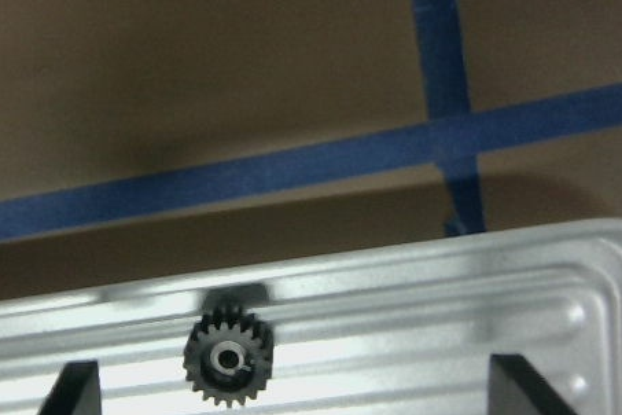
To point the jaws dead-on at the ribbed metal tray at (419, 309), how much should they move horizontally and vertically in the tool frame? Reply in plain English.
Answer: You point straight at the ribbed metal tray at (419, 309) after moving 3.2 centimeters right and 1.6 centimeters up.
